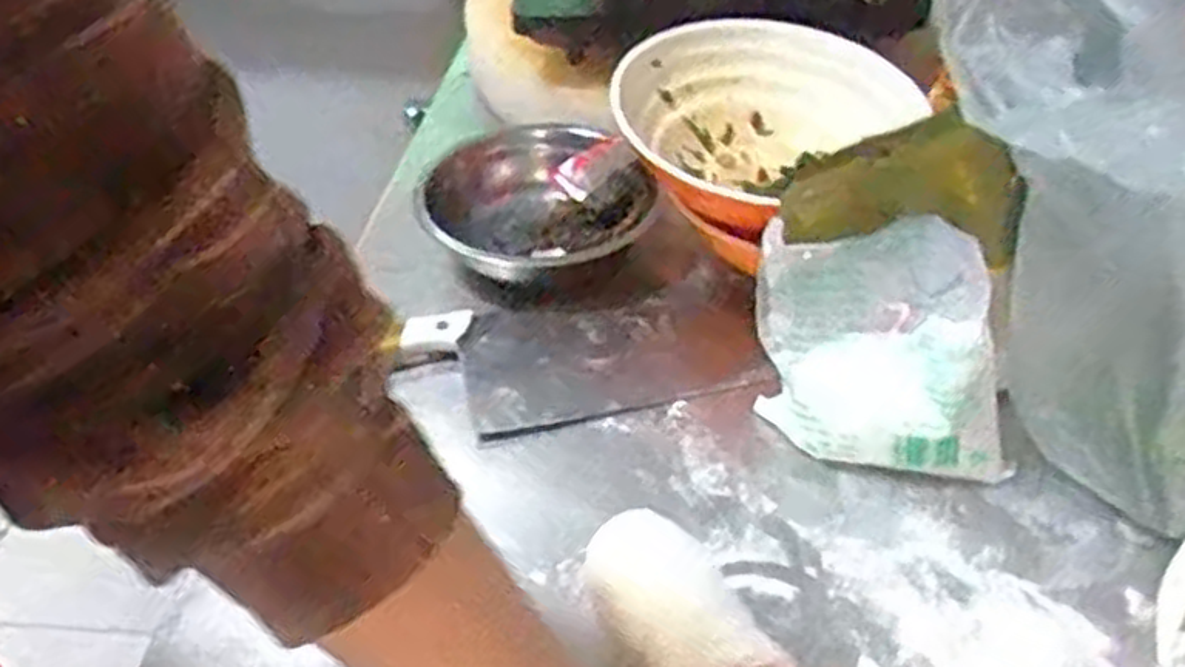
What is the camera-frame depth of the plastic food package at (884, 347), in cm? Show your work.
Edges: (925, 214), (925, 474)
True size across the view ≈ 13.0 cm
Size in the image = 474 - 214 = 260 px
Focal length ≈ 1020 px
Distance from the camera = focal length × true size / size in the image = 1020 × 13.0 / 260 = 51.0 cm
